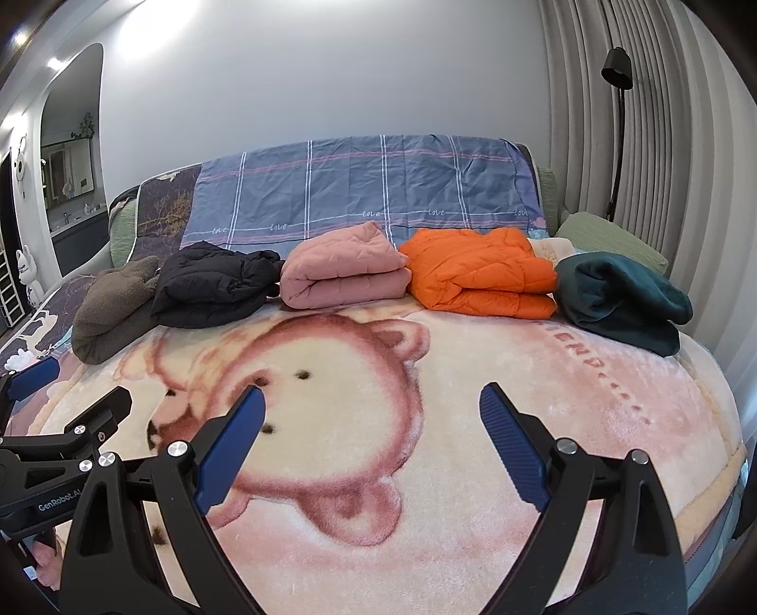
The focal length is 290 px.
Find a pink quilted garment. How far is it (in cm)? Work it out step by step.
Location: (345, 265)
Edges: (281, 273), (406, 256)
Size in the image = sqrt((406 - 281)**2 + (273 - 256)**2) = 126 px
Physical size ~ 20.7 cm
Distance from the camera = focal length * physical size / size in the image = 290 * 20.7 / 126 = 47.6 cm
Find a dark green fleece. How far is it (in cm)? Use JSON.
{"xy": [611, 295], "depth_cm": 33.6}
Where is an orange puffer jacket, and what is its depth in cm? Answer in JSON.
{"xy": [463, 270], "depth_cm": 40.8}
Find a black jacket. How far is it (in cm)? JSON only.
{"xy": [208, 285], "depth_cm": 41.5}
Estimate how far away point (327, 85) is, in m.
1.056
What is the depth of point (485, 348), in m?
0.356
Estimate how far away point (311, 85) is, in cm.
104.9
